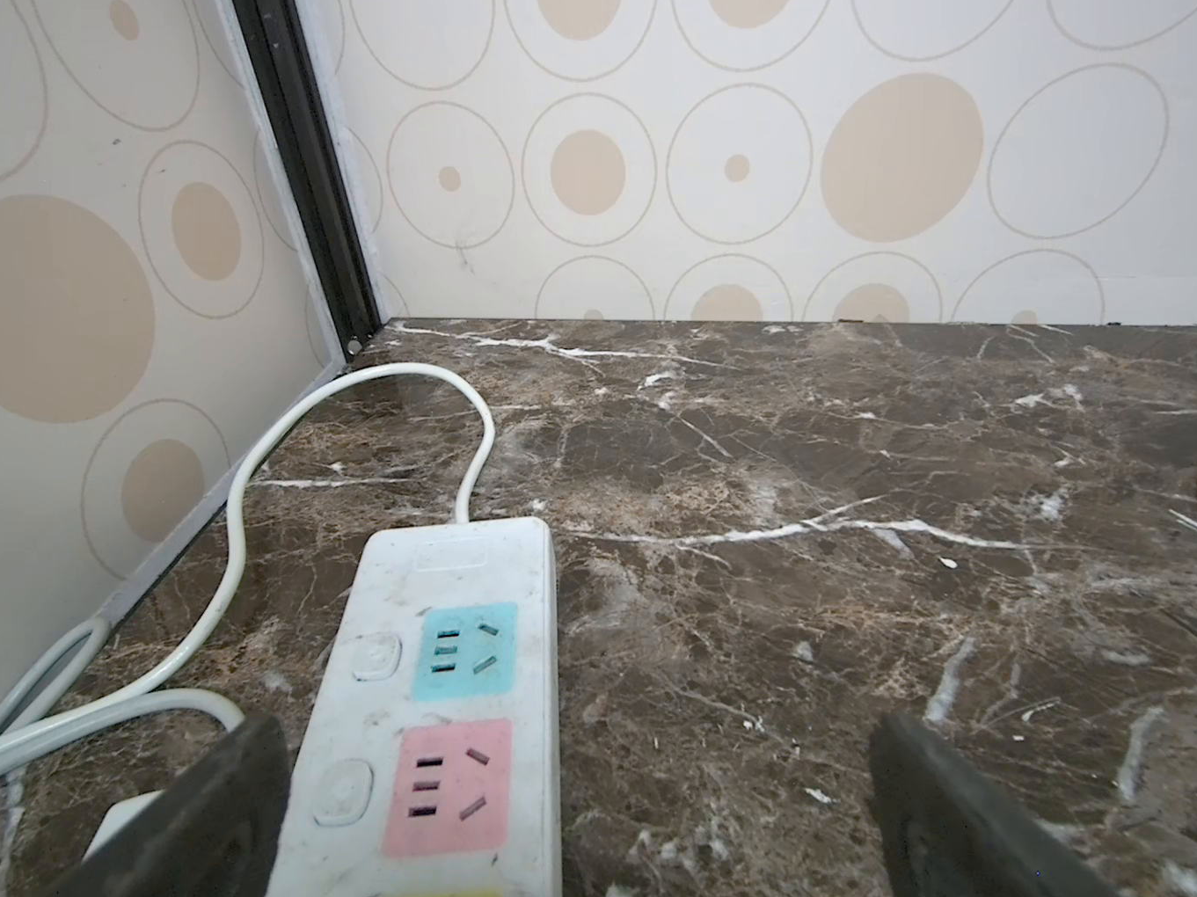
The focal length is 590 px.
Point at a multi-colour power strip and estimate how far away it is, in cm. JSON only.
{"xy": [420, 827], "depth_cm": 16.9}
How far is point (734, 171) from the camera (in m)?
0.438
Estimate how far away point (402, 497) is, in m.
0.318
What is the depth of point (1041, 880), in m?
0.061
